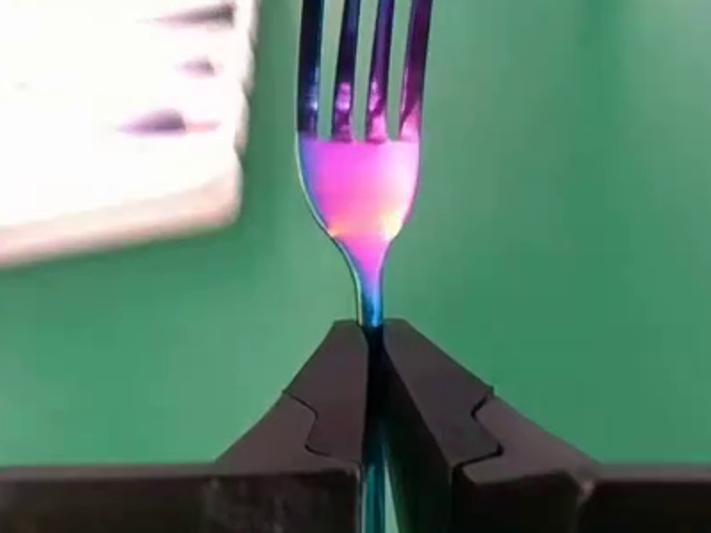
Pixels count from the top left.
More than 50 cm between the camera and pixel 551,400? Nope
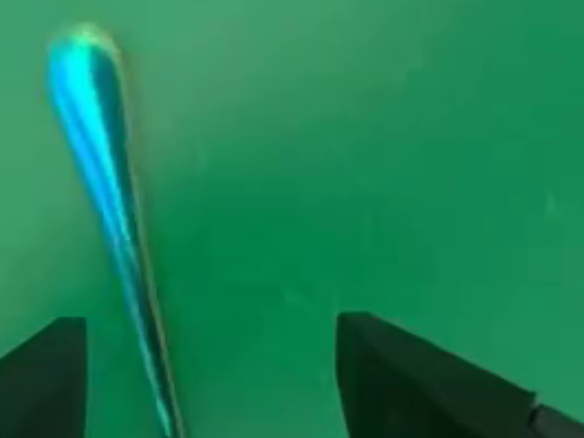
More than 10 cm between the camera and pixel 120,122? Yep
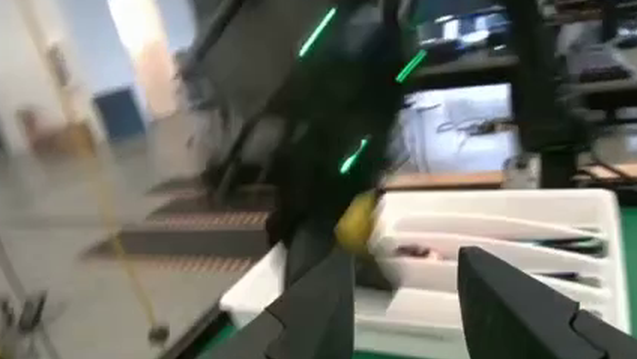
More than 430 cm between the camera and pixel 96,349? Nope
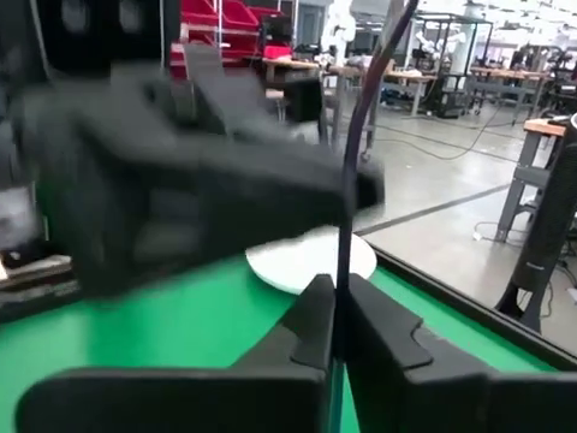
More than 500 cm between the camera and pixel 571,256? Nope
